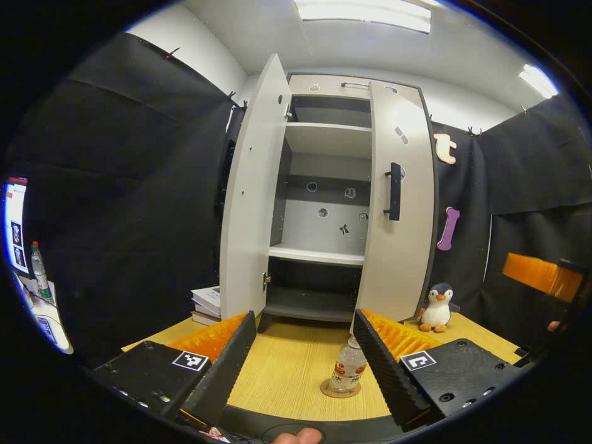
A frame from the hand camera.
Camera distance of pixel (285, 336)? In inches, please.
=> ~22.3 in
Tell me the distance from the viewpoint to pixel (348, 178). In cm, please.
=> ~79.3 cm
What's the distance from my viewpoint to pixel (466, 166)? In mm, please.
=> ~777 mm
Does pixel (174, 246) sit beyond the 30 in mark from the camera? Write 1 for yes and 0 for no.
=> 1
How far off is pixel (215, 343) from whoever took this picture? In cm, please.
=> ~9.1 cm
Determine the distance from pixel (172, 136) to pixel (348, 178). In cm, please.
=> ~91.1 cm
